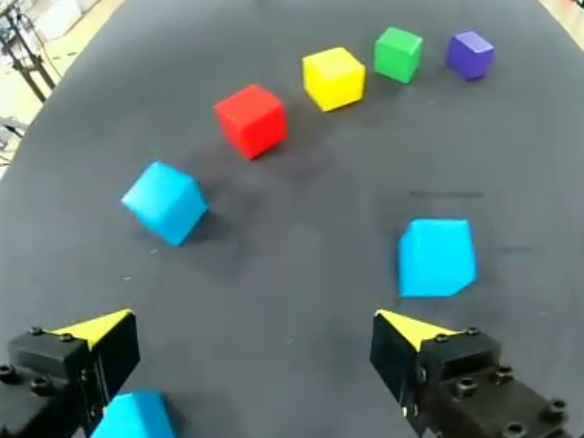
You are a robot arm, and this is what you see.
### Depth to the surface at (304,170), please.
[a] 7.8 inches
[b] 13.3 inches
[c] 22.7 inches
[a]

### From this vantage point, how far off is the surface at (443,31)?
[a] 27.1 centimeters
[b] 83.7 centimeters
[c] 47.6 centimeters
[a]

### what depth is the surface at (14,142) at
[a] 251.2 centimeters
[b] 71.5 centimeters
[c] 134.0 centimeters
[c]

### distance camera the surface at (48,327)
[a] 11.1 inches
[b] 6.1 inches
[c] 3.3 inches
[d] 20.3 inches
[b]

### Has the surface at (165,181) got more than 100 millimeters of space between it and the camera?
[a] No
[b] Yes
[b]

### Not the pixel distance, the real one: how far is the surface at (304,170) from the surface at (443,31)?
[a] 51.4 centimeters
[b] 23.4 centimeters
[b]

